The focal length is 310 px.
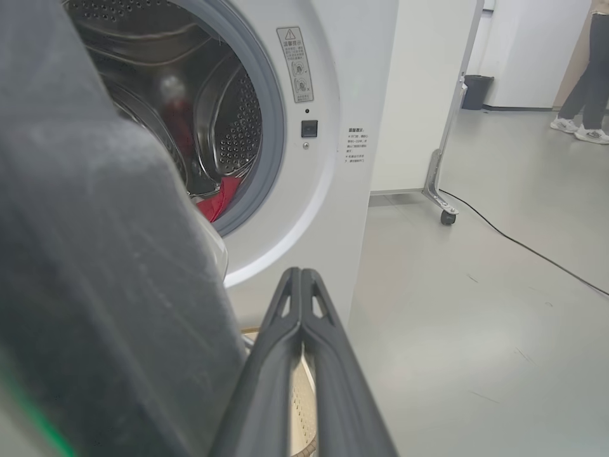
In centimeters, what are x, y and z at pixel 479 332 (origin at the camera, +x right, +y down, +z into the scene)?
(46.4, 27.7, 81.3)

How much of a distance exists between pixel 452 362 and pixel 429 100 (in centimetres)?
78.3

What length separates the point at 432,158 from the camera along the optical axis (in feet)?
3.73

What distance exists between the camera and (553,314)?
34.99 inches

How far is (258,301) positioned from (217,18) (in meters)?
0.36

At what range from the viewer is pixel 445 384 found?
0.67 m

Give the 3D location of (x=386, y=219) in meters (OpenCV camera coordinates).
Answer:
(0.308, -0.029, 1.179)

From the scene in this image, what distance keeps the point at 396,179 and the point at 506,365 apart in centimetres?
67.5

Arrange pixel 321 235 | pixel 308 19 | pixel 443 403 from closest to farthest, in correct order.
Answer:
1. pixel 308 19
2. pixel 321 235
3. pixel 443 403

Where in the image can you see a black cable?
(556,266)

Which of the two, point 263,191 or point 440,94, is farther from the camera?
point 440,94

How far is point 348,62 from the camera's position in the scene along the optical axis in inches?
13.09

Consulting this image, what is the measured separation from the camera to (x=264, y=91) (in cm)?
33.9

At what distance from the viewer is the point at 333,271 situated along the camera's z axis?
48.1cm

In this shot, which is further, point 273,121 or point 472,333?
point 472,333

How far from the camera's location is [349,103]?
0.35 meters

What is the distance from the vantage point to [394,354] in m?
0.71

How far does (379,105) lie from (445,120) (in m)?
0.84
